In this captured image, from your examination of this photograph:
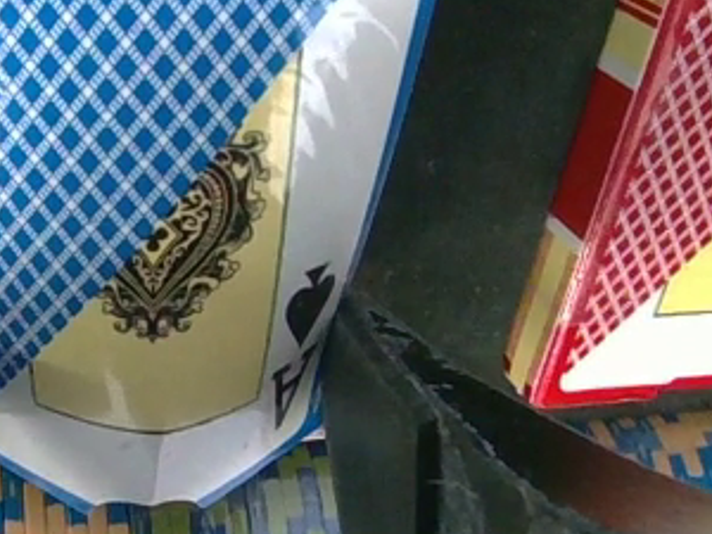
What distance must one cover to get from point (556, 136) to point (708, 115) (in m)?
0.021

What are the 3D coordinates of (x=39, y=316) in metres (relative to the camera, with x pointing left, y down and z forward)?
(0.038, 0.006, 0.120)

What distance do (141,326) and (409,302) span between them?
0.060 metres

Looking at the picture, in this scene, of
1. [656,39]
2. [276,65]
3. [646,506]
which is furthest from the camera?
[656,39]

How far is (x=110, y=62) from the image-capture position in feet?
0.328

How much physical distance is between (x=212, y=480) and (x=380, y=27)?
0.071 m

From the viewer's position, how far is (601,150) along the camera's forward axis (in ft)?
0.537

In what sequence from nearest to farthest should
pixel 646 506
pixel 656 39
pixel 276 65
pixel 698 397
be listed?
1. pixel 646 506
2. pixel 276 65
3. pixel 656 39
4. pixel 698 397

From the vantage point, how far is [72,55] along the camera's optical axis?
99 millimetres

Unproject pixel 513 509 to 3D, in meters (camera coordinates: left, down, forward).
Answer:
(-0.010, 0.017, 0.076)

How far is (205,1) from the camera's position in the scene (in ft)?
0.322

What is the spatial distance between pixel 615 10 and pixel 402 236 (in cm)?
4.5

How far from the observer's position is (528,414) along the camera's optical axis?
0.102 meters

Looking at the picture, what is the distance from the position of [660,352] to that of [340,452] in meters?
0.076

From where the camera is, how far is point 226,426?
13.9 cm

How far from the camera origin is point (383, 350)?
11.8 centimetres

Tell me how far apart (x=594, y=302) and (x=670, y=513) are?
0.347ft

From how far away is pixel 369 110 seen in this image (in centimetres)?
11.3

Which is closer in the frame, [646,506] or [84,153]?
[646,506]

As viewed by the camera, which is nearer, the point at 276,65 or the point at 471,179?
the point at 276,65

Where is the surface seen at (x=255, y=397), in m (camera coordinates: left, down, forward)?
(0.014, 0.017, 0.137)

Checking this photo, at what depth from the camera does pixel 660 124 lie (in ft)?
0.527
